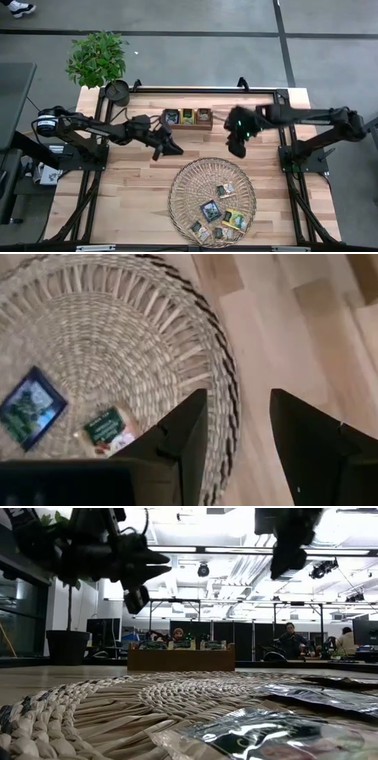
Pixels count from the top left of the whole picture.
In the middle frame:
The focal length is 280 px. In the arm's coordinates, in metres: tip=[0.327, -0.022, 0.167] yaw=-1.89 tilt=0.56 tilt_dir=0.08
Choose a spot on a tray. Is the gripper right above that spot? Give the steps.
Tray: at (225, 369)
Where the gripper would land: (269, 398)
Offset right in the picture ≈ -0.042 m
Offset up in the picture ≈ 0.029 m
Picture right, in the arm's axes = (cos(yaw), sin(yaw)) = (cos(-1.89), sin(-1.89)) = (-0.314, -0.949)
Picture up, in the arm's axes = (-sin(yaw), cos(yaw)) = (0.949, -0.314)
Move = offset right × picture right + offset up × picture up = -0.042 × (-0.314, -0.949) + 0.029 × (0.949, -0.314) = (0.041, 0.031) m
Goal = tip + move = (0.327, -0.022) + (0.041, 0.031) = (0.368, 0.009) m
Distance to move = √(0.041² + 0.031²) = 0.051 m
Lined up (within 0.02 m)? 0.051 ≥ 0.02, so no
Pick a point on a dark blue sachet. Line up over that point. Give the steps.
Dark blue sachet: at (31, 407)
Where the gripper would land: (269, 398)
Offset right in the picture ≈ -0.264 m
Offset up in the picture ≈ -0.011 m
Picture right, in the arm's axes = (cos(yaw), sin(yaw)) = (cos(-1.89), sin(-1.89)) = (-0.314, -0.949)
Picture up, in the arm's axes = (-sin(yaw), cos(yaw)) = (0.949, -0.314)
Move = offset right × picture right + offset up × picture up = -0.264 × (-0.314, -0.949) + (-0.011) × (0.949, -0.314) = (0.072, 0.254) m
Goal = tip + move = (0.327, -0.022) + (0.072, 0.254) = (0.399, 0.232) m
Distance to move = √(0.072² + 0.254²) = 0.264 m
Lined up before the move (within 0.02 m)? 0.264 ≥ 0.02, so no
